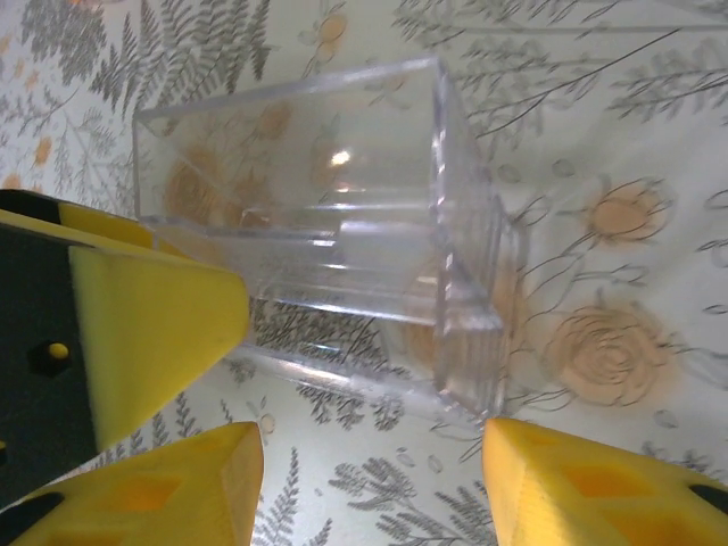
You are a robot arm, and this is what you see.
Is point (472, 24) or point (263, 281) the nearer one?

Point (472, 24)

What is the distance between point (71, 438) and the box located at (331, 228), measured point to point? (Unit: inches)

4.4 inches

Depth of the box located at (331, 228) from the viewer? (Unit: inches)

6.6 inches

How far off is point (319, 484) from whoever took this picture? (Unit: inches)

6.4 inches

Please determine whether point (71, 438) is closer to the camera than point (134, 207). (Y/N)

Y

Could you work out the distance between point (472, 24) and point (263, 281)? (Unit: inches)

4.8 inches

